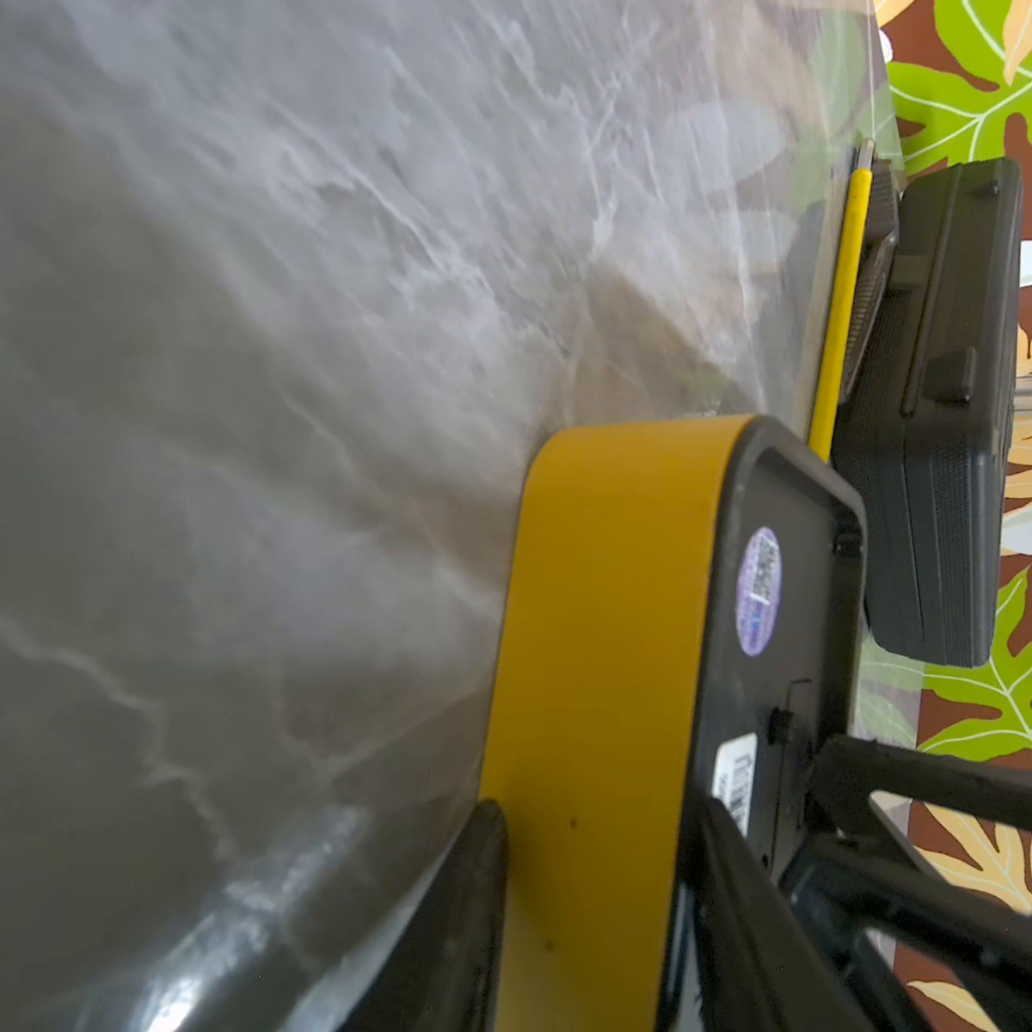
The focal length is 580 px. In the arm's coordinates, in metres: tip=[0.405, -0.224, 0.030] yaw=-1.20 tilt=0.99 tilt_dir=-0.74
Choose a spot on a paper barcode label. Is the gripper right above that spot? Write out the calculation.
Paper barcode label: at (738, 764)
Where the gripper would land: (497, 791)
Offset right in the picture ≈ 0.027 m
Offset up in the picture ≈ 0.004 m
Picture right, in the arm's axes = (cos(yaw), sin(yaw)) = (cos(-1.20), sin(-1.20)) = (0.362, -0.932)
Picture up, in the arm's axes = (-sin(yaw), cos(yaw)) = (0.932, 0.362)
Move = offset right * picture right + offset up * picture up = 0.027 * (0.362, -0.932) + 0.004 * (0.932, 0.362) = (0.014, -0.024) m
New position = tip + move = (0.405, -0.224) + (0.014, -0.024) = (0.419, -0.248) m
Length of the move = sqrt(0.014^2 + (-0.024)^2) = 0.028 m
Lined up (within 0.02 m)? 0.028 >= 0.02, so no
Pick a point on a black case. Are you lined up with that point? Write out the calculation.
Black case: at (921, 439)
Where the gripper would land: (497, 791)
Offset right in the picture ≈ 0.212 m
Offset up in the picture ≈ 0.065 m
Picture right, in the arm's axes = (cos(yaw), sin(yaw)) = (cos(-1.20), sin(-1.20)) = (0.362, -0.932)
Picture up, in the arm's axes = (-sin(yaw), cos(yaw)) = (0.932, 0.362)
Move = offset right * picture right + offset up * picture up = 0.212 * (0.362, -0.932) + 0.065 * (0.932, 0.362) = (0.137, -0.174) m
New position = tip + move = (0.405, -0.224) + (0.137, -0.174) = (0.542, -0.398) m
Length of the move = sqrt(0.137^2 + (-0.174)^2) = 0.221 m
Lined up (within 0.02 m)? 0.221 >= 0.02, so no
